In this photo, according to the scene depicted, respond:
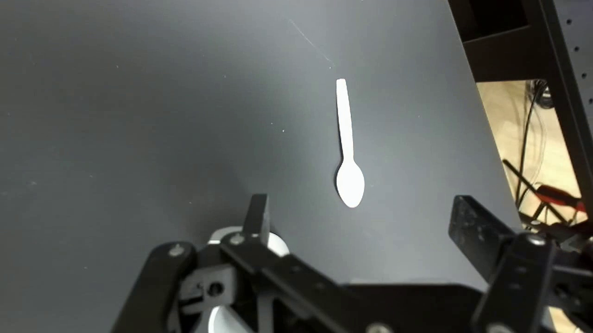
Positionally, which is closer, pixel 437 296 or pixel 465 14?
pixel 437 296

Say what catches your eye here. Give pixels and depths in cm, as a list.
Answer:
- whole spoon (346, 148): 39.0 cm

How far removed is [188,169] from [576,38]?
438 mm

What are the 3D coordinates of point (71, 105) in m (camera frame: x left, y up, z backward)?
(0.245, 0.068, -0.367)

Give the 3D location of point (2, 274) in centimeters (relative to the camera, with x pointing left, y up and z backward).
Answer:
(35.0, -12.6, -40.3)

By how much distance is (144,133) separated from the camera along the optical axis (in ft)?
1.24

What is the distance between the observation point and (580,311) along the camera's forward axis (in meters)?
0.11

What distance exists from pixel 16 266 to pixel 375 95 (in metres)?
0.46

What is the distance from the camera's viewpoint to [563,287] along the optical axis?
0.11m

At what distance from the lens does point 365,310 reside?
7.5cm

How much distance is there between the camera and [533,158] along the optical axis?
125.4 centimetres

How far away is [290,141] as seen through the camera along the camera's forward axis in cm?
38.8

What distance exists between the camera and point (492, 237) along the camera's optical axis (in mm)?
128

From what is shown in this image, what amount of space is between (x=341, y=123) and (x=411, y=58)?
4.17 inches

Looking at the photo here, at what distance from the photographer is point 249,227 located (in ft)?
0.42

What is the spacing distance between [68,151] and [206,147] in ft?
0.49

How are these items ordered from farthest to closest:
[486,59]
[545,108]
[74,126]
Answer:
1. [545,108]
2. [486,59]
3. [74,126]

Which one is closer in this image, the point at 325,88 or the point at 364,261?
the point at 325,88
